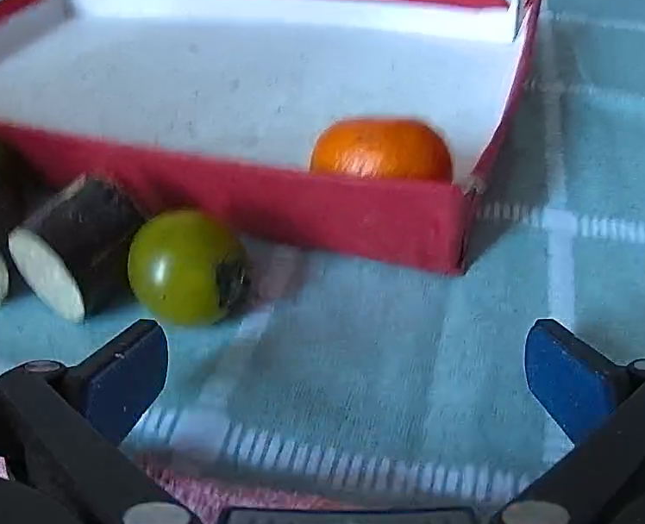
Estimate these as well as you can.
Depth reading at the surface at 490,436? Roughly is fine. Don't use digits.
Fifteen centimetres.

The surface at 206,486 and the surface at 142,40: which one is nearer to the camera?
The surface at 206,486.

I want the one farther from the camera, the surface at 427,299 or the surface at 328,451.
The surface at 427,299.

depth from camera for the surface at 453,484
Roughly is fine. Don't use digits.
Fourteen centimetres.

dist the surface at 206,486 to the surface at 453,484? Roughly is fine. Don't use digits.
Six centimetres.

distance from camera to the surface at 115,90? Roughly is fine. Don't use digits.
Thirty centimetres.

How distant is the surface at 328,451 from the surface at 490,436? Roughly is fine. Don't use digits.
Four centimetres.

